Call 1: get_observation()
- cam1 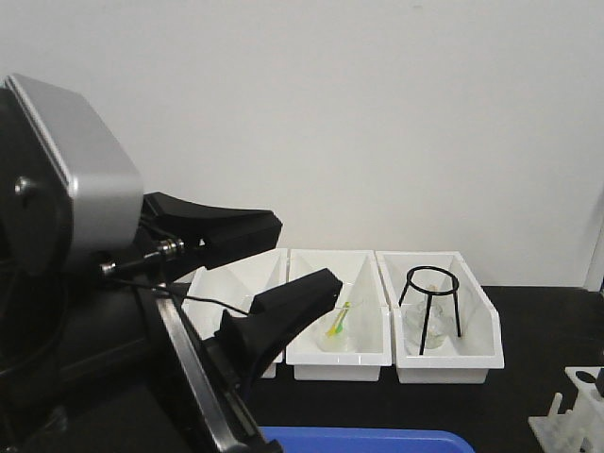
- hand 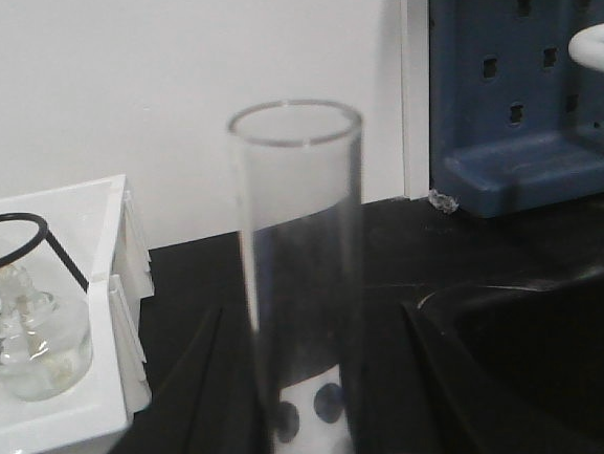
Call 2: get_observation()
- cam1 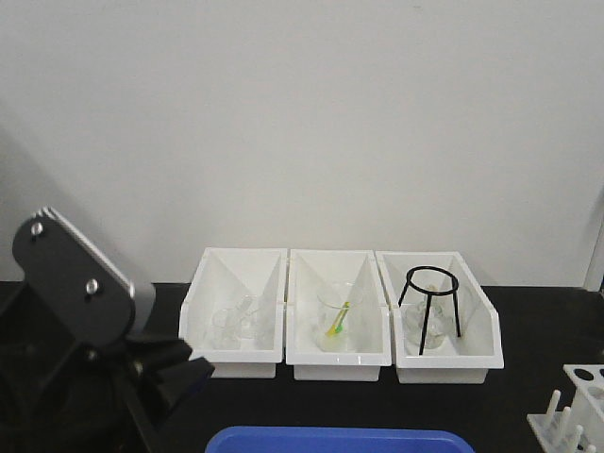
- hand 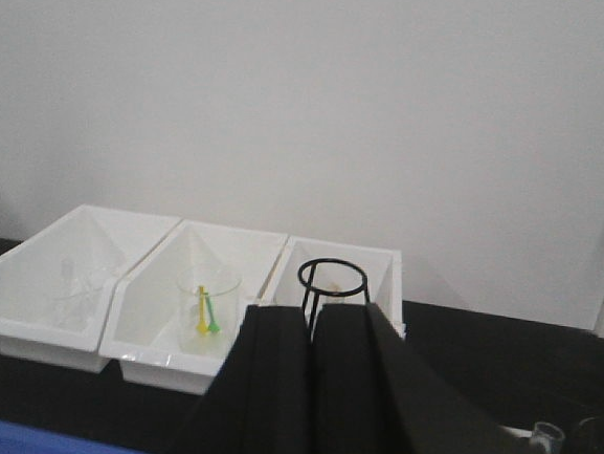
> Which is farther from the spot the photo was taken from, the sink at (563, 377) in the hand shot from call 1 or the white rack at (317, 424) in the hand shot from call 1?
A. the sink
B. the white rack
A.
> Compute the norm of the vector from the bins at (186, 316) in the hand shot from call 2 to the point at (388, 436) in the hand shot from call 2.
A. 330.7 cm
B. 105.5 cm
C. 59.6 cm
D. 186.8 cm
C.
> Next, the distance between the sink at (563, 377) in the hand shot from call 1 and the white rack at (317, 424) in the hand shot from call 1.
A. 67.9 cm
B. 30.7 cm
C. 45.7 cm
C.
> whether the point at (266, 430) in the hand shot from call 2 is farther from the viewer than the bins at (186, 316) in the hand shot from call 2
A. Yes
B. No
B.
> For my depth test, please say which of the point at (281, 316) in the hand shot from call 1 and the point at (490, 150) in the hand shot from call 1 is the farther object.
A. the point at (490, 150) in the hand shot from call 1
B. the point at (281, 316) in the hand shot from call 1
A.
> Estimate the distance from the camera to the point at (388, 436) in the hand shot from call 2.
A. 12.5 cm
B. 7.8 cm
B.
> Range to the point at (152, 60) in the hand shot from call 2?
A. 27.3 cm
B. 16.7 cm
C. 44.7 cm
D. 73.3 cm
D.
